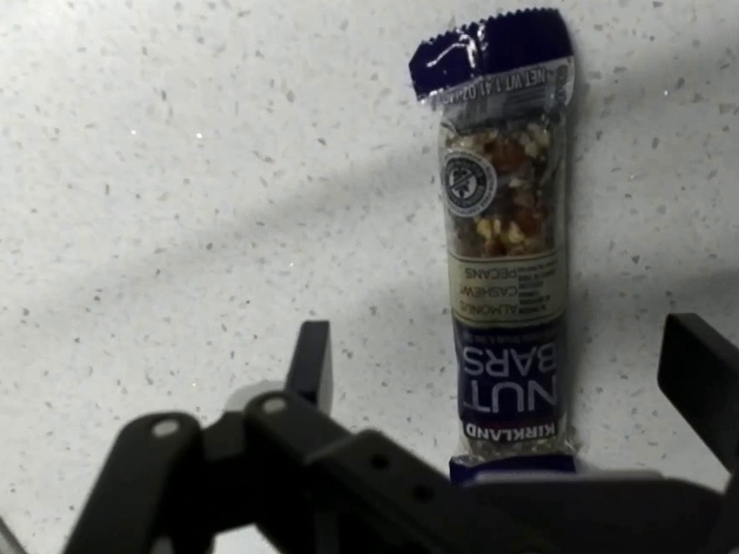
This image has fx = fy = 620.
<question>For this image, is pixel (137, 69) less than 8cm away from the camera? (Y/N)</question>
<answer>N</answer>
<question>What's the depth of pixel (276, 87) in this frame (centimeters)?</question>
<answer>~19.1cm</answer>
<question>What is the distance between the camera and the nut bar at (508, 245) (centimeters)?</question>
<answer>~18.3cm</answer>
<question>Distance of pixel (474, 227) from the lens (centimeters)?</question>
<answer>~18.4cm</answer>
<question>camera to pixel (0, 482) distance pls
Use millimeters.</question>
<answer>~270mm</answer>
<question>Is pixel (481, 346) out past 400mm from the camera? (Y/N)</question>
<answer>N</answer>
